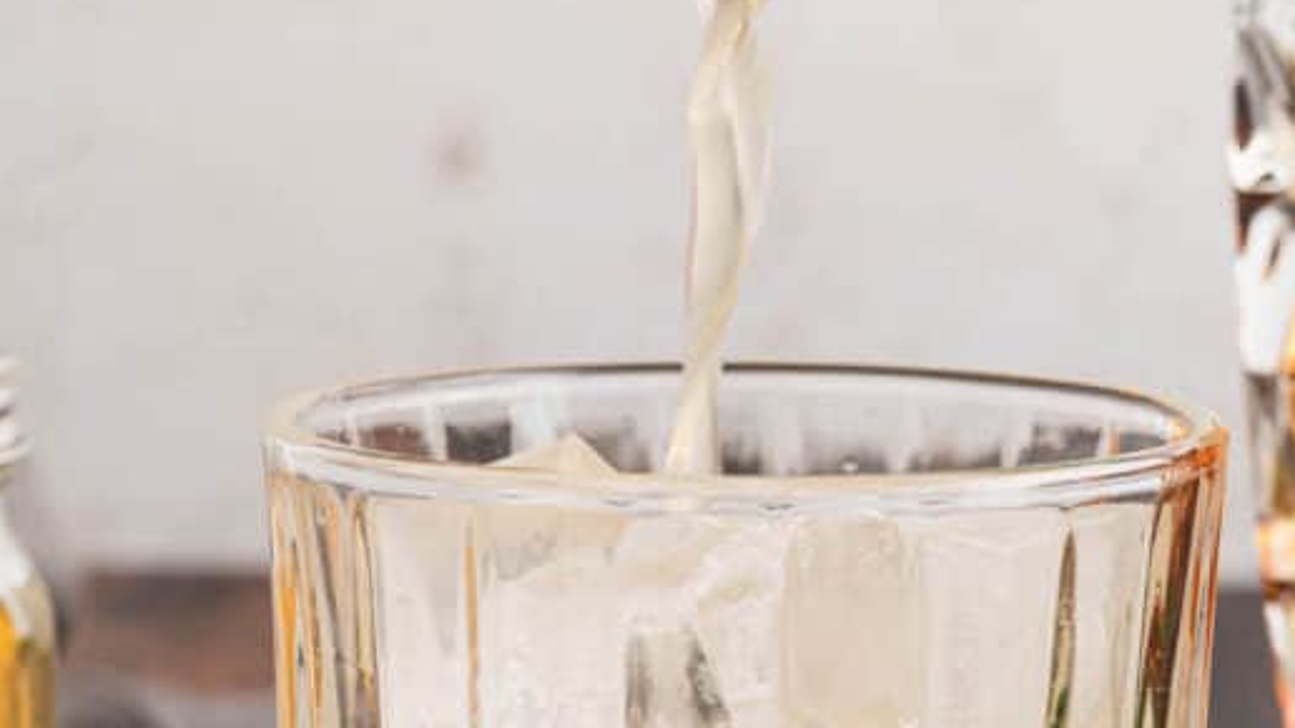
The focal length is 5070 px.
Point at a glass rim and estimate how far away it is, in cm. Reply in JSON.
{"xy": [736, 488], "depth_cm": 42.9}
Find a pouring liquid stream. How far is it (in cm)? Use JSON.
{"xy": [729, 114], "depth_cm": 47.7}
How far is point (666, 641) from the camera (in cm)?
43.3
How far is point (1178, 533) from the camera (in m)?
0.45
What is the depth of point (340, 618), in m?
0.45
